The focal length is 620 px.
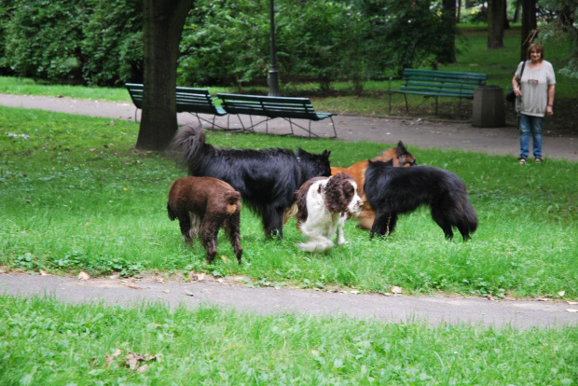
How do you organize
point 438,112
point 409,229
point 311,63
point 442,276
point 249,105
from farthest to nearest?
point 311,63 → point 438,112 → point 249,105 → point 409,229 → point 442,276

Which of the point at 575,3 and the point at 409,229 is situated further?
the point at 575,3

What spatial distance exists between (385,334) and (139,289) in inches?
91.8

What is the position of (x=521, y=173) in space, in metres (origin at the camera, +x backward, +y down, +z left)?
(-11.74, -0.36, -4.39)

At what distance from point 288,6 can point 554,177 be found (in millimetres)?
15031

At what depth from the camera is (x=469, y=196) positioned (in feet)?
34.4

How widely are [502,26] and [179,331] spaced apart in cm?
3527

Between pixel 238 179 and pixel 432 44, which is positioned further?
pixel 432 44

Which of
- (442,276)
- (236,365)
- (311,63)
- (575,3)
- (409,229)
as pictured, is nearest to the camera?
(236,365)

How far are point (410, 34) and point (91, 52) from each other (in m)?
13.3

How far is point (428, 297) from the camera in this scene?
5.93m

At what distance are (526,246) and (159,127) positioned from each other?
8271mm

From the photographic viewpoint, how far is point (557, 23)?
13.1 meters

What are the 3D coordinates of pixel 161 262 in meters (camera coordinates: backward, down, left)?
(-6.23, 0.70, 1.27)

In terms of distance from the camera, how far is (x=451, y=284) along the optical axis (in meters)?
6.12

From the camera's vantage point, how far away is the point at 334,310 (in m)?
5.33

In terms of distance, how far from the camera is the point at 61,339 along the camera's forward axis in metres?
4.25

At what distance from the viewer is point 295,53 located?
22.7 m

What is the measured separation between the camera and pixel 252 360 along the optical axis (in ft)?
13.6

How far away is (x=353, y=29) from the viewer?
2278cm

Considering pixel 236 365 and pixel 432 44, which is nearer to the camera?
pixel 236 365

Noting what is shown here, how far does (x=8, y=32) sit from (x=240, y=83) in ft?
34.7

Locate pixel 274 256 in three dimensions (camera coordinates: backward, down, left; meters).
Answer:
(-6.39, 0.66, 0.15)
